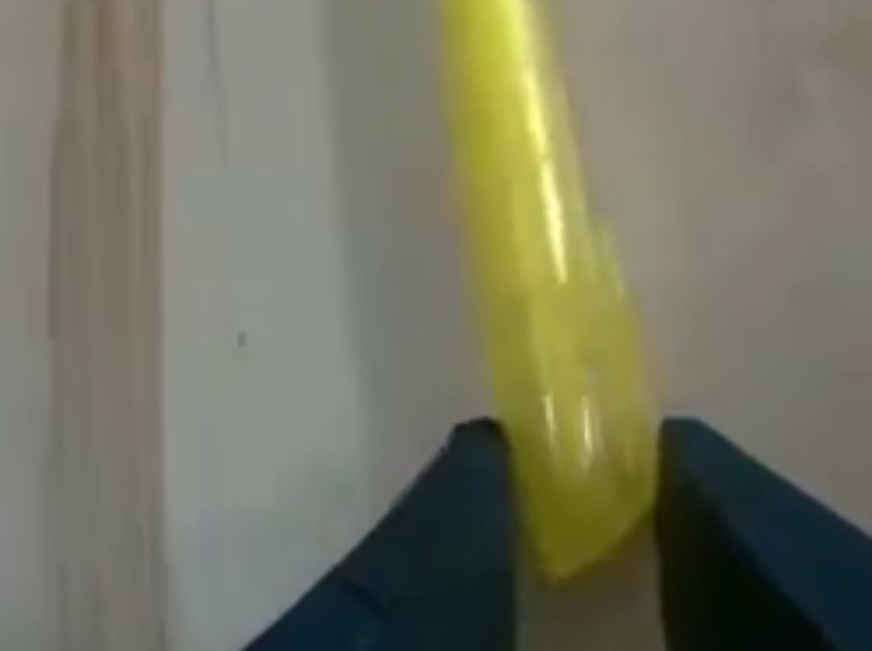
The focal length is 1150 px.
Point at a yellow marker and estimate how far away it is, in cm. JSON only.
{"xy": [530, 194], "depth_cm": 9.7}
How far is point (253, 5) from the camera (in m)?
0.115
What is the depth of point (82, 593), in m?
0.101
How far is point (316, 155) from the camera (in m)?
0.109
